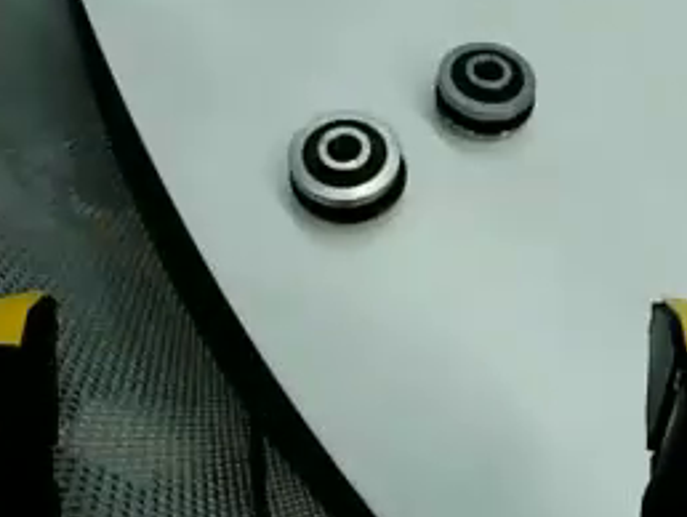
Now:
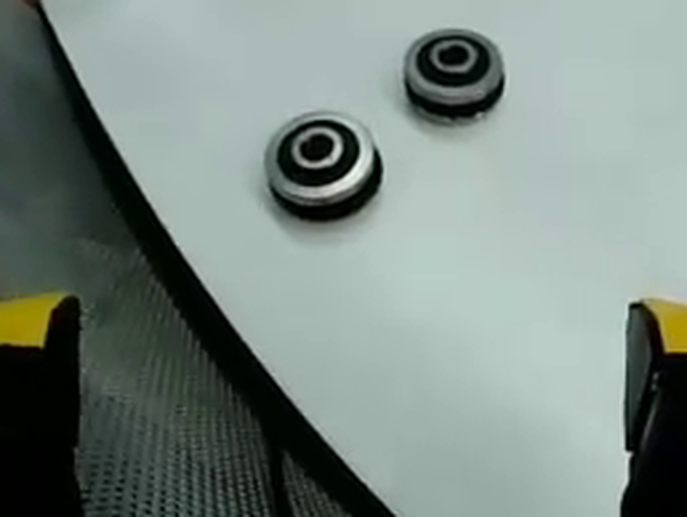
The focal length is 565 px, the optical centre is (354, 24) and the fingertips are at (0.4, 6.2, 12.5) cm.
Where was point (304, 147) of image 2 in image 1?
[331, 147]
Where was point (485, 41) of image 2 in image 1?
[520, 59]
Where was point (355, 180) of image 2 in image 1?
[380, 185]
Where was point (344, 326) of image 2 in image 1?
[356, 331]
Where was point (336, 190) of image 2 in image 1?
[360, 194]
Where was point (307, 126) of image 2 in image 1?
[335, 125]
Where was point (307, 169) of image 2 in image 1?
[332, 169]
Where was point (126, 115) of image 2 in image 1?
[146, 89]
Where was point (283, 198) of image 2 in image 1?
[304, 196]
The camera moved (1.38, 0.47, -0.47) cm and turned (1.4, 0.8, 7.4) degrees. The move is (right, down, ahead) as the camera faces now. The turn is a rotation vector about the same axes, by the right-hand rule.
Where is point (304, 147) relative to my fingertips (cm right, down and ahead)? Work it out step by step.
Same point in image 1: (331, 147)
Lens distortion: small
With the camera's turn undone = (331, 147) rotated by (-1.4, -0.8, -7.4) degrees = (340, 164)
Parallax in x = 340 − 304 = 36 px
Pixels from centre = 340 − 354 = -14 px
Depth = (focal length × move right − pixels from centre × move ahead) / parallax = (565 × 1.38 − (-14) × (-0.47)) / 36 = (779.7 − 6.58) / 36 = 773.12 / 36 = 21.5 cm
Right of the camera = (x − centre x) × depth / focal length = (304 − 354) × 21.5 / 565 = -1.9 cm
Down from the camera = (y − centre y) × depth / focal length = (147 − 24) × 21.5 / 565 = 4.7 cm
From the fingertips = (right, down, depth) − fingertips = (-1.9, 4.7, 21.5) − (0.4, 6.2, 12.5) = (-2.3, -1.5, 9.0) cm
If I closed now, would that point be between the fingertips? no
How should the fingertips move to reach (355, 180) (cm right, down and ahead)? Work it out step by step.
Same point in image 1: (380, 185)
Lens distortion: small
With the camera's turn undone = (380, 185) rotated by (-1.4, -0.8, -7.4) degrees = (394, 196)
Parallax in x = 394 − 355 = 39 px
Pixels from centre = 394 − 354 = 40 px
Depth = (focal length × move right − pixels from centre × move ahead) / parallax = (565 × 1.38 − 40 × (-0.47)) / 39 = (779.7 − (-18.8)) / 39 = 798.5 / 39 = 20.5 cm
Right of the camera = (x − centre x) × depth / focal length = (355 − 354) × 20.5 / 565 = 0.0 cm
Down from the camera = (y − centre y) × depth / focal length = (180 − 24) × 20.5 / 565 = 5.7 cm
From the fingertips = (right, down, depth) − fingertips = (0.0, 5.7, 20.5) − (0.4, 6.2, 12.5) = (-0.4, -0.5, 8.0) cm
If I closed now, would that point be between the fingertips? no
